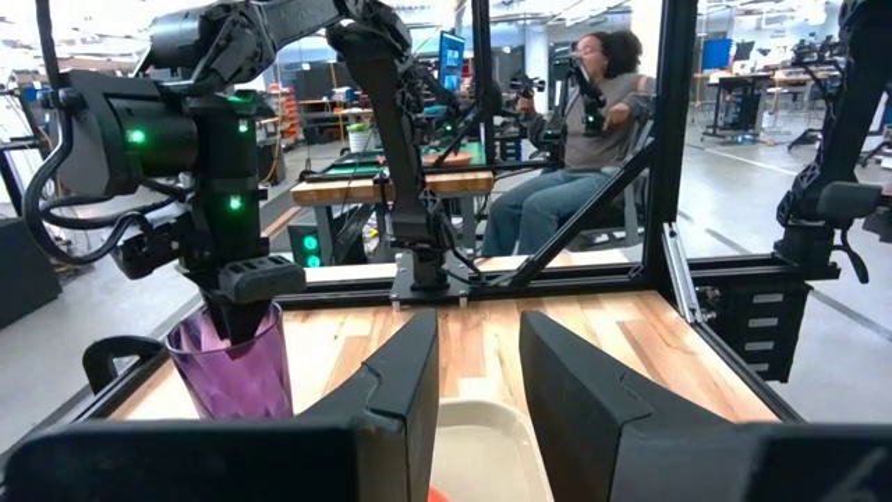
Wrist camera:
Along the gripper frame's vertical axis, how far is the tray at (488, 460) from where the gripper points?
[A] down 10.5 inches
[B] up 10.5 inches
[A]
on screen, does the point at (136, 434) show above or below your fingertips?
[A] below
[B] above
[A]
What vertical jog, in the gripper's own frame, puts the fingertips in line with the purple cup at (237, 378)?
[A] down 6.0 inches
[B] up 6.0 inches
[A]
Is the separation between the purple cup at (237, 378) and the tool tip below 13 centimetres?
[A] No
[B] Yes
[A]
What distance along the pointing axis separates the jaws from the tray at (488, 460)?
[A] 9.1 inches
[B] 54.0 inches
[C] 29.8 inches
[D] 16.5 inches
[A]
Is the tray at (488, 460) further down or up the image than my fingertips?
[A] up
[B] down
[B]
